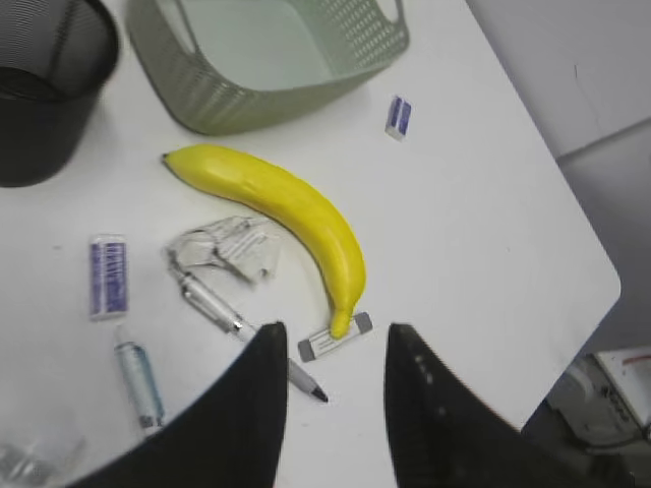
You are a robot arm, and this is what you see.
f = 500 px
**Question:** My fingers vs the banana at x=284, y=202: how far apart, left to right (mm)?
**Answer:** Left 35 millimetres.

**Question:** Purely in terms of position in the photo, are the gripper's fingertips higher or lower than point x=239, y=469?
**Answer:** Higher.

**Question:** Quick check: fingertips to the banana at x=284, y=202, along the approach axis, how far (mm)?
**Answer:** 254 millimetres.

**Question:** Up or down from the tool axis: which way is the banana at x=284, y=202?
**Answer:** Down.

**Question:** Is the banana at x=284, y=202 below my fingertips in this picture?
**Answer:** No.

